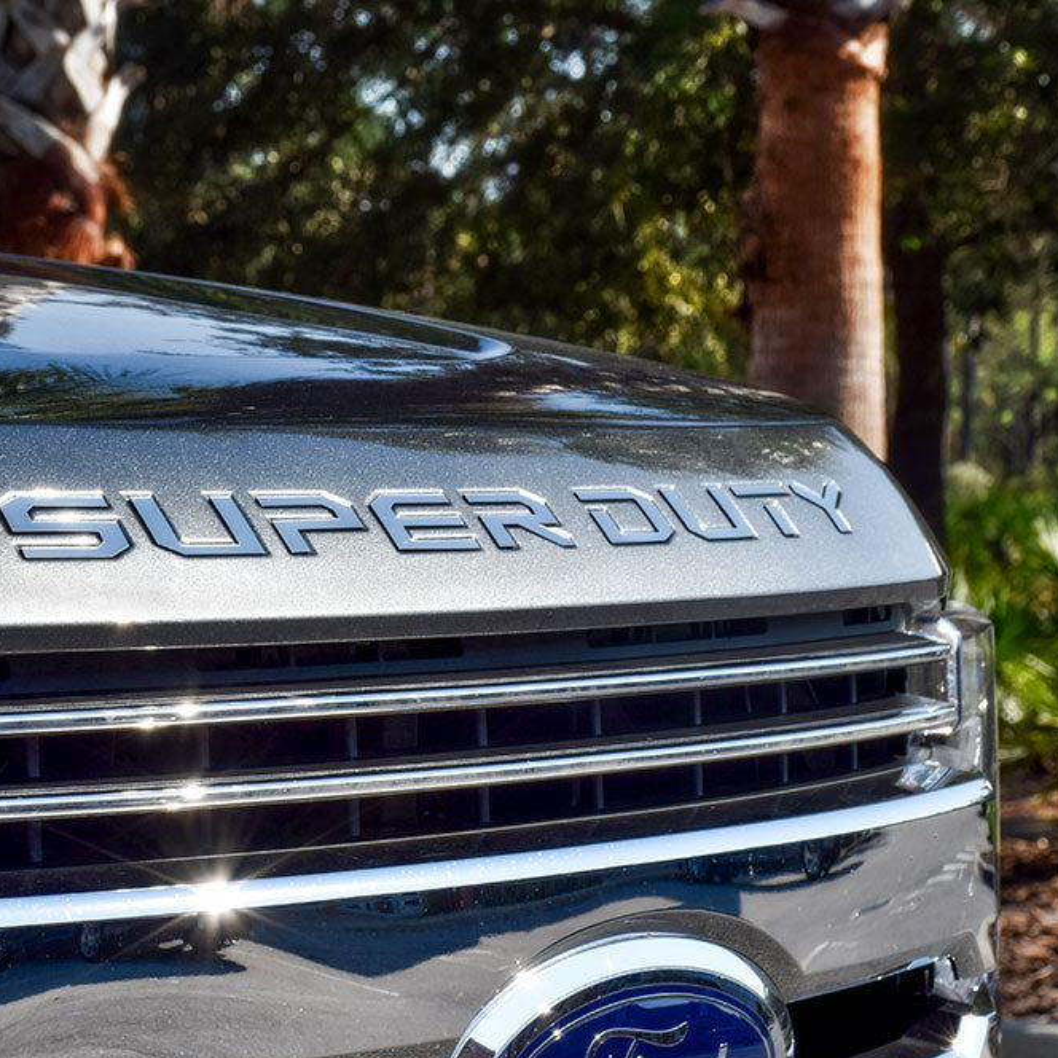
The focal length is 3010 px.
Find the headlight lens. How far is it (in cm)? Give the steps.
Position in the image: (967, 700)
Edges: (955, 776), (971, 606)
Span in the image = sqrt((971 - 955)^2 + (776 - 606)^2) = 171 px
Real span: about 12.0 cm
Depth = focal length * real span / span in the image = 3010 * 12.0 / 171 = 211.2 cm
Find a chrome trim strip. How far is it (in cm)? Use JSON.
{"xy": [308, 701], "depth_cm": 167.4}
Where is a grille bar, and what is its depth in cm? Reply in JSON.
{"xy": [341, 783], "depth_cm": 168.4}
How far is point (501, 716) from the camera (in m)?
1.782
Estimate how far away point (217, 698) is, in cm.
165.5
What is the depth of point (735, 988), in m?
1.801
